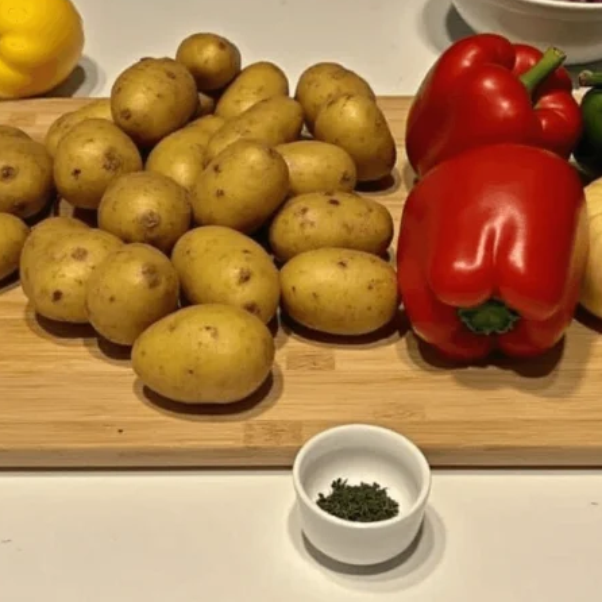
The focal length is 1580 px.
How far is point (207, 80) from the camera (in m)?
0.856
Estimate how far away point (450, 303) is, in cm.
69.5
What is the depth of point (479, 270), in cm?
69.5
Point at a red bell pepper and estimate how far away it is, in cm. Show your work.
Location: (494, 251)
Edge pixels: (460, 359), (524, 146)
Span in the image = √((524 - 460)² + (359 - 146)²) = 222 px
Actual span ≈ 9.9 cm
Depth = focal length · actual span / span in the image = 1580 · 9.9 / 222 = 70.5 cm
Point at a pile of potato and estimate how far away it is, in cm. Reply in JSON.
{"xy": [189, 216], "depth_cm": 75.9}
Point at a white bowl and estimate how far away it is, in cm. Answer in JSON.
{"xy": [558, 16], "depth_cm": 86.6}
